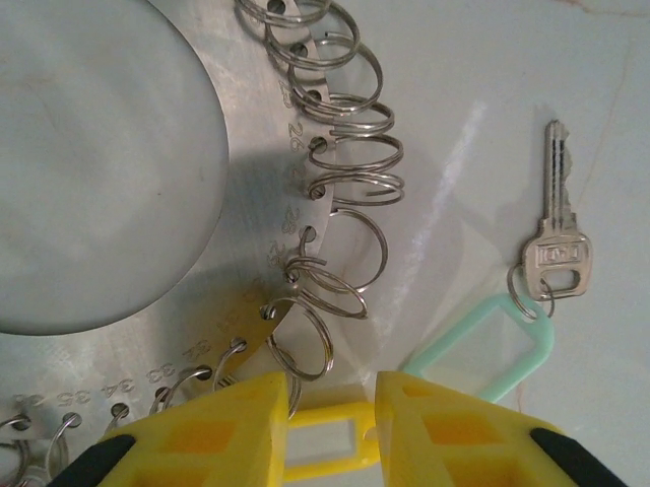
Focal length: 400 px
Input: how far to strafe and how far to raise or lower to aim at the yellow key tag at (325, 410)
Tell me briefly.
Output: Translate 0.2cm to the left and 2.0cm down.
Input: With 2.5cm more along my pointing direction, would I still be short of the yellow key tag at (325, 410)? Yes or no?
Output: No.
